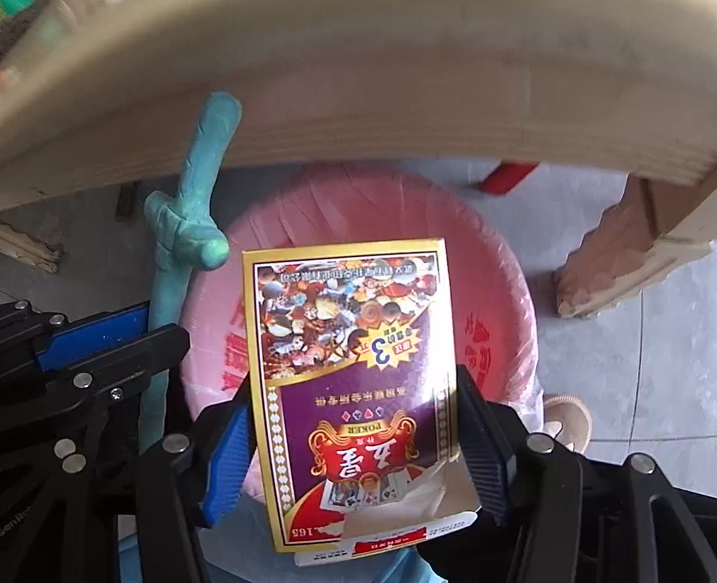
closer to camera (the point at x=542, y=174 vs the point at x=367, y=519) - The point at x=367, y=519
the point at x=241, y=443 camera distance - 8.9 cm
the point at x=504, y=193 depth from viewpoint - 50.6 cm
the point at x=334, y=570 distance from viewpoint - 43.3 cm
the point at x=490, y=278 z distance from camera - 24.5 cm
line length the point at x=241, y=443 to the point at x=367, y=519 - 4.2 cm
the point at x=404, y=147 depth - 16.7 cm
